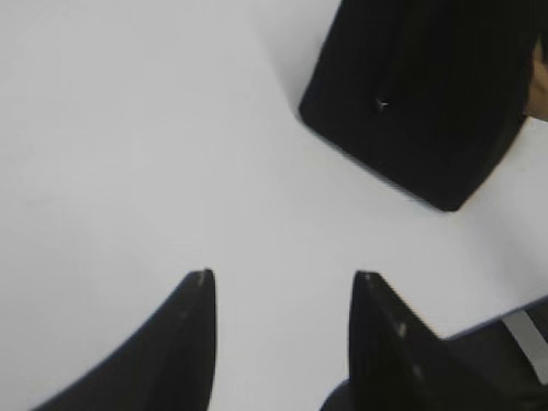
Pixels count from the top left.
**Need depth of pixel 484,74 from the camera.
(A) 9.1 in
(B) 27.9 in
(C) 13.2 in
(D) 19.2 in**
(C) 13.2 in

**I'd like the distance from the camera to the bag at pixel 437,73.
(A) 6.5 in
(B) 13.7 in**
(B) 13.7 in

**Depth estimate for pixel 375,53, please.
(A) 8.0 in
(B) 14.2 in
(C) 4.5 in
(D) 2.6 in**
(B) 14.2 in

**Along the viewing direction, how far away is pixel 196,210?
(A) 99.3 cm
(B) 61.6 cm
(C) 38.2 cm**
(C) 38.2 cm

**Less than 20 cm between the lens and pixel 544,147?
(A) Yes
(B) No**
(B) No

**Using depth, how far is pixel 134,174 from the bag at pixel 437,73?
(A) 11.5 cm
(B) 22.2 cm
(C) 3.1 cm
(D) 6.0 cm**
(B) 22.2 cm

